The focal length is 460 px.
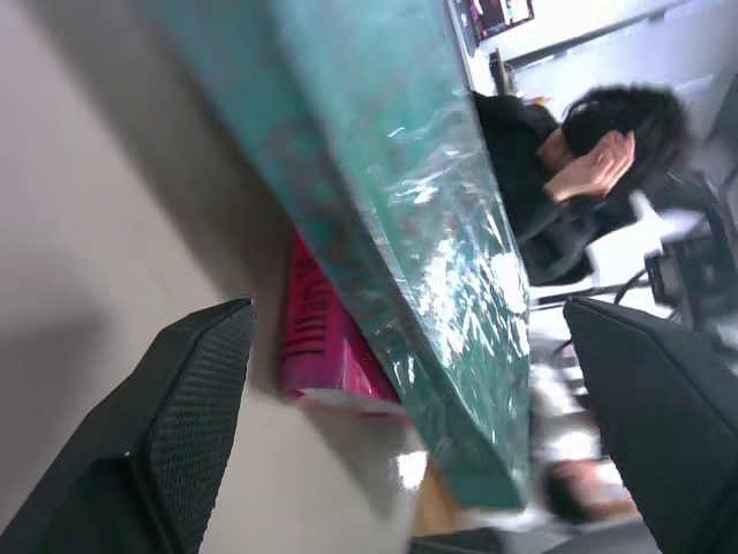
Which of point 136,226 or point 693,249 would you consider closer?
point 136,226

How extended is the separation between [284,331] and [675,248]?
0.787ft

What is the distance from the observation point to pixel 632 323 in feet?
0.257

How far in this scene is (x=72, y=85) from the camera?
0.096 m

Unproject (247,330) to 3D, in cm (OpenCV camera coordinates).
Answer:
(-2.6, 1.1, 9.6)

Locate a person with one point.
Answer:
[554, 173]

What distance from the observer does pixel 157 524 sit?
0.060 meters

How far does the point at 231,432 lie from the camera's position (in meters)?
0.087

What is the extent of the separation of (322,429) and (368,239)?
0.079 meters

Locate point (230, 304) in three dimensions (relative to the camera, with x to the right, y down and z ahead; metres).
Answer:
(-0.028, 0.005, 0.092)

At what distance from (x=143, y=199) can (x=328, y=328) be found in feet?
0.202

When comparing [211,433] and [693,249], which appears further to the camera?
[693,249]

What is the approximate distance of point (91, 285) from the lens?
0.093 m

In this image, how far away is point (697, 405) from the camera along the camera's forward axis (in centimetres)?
6.2

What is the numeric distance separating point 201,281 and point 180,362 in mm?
53

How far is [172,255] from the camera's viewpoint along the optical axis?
0.366 ft

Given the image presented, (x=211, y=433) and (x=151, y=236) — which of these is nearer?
(x=211, y=433)

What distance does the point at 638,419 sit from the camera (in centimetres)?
7.5
